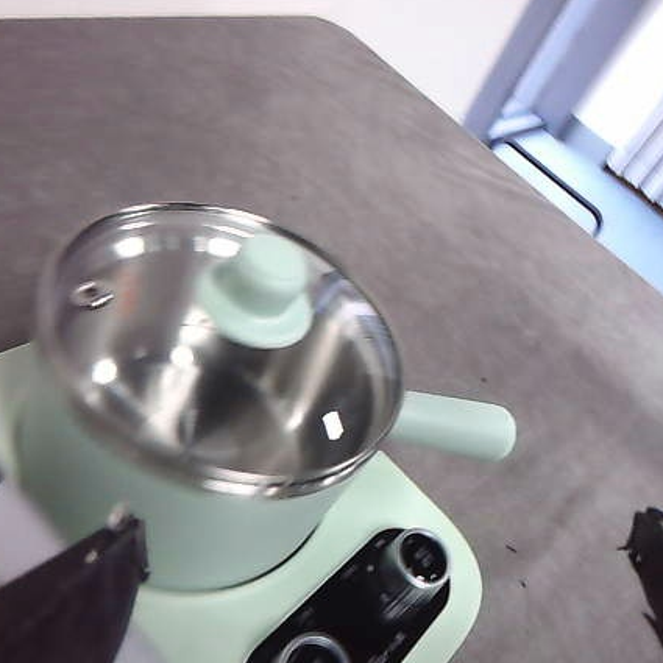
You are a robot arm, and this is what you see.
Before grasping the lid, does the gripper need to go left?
Yep

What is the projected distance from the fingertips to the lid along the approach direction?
16.7 cm

